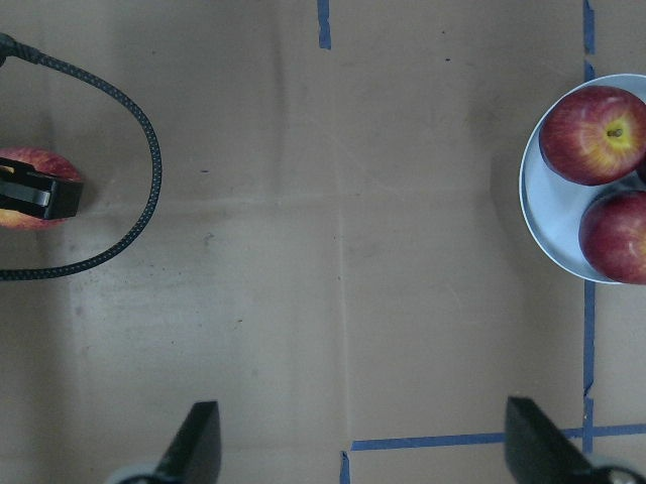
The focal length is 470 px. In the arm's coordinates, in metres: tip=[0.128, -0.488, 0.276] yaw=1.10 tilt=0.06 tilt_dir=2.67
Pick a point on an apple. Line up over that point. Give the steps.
Apple: at (593, 133)
Going straight down, the gripper lands at: (339, 294)
Error right in the picture ≈ 0.192 m
Error up in the picture ≈ 0.129 m
Picture right, in the arm's axes = (cos(yaw), sin(yaw)) = (cos(1.10), sin(1.10)) = (0.454, 0.891)
Picture up, in the arm's axes = (-sin(yaw), cos(yaw)) = (-0.891, 0.454)
Move = error right × picture right + error up × picture up = 0.192 × (0.454, 0.891) + 0.129 × (-0.891, 0.454) = (-0.028, 0.230) m
Goal = tip + move = (0.128, -0.488) + (-0.028, 0.230) = (0.100, -0.258) m
Distance to move = √((-0.028)² + 0.230²) = 0.232 m
Lined up before moving (within 0.02 m)? 0.232 ≥ 0.02, so no
